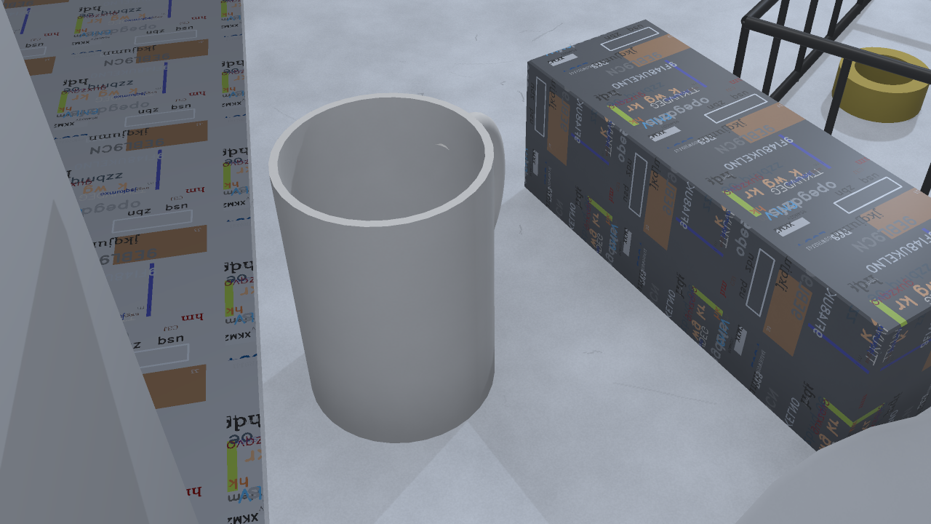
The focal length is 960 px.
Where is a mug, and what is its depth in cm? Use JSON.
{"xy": [393, 278], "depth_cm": 31.4}
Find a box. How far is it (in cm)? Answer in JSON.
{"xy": [740, 226], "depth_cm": 35.3}
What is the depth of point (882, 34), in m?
0.594
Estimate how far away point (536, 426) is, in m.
0.378
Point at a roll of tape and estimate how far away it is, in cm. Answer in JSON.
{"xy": [881, 96], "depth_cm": 51.4}
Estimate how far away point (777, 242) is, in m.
0.343
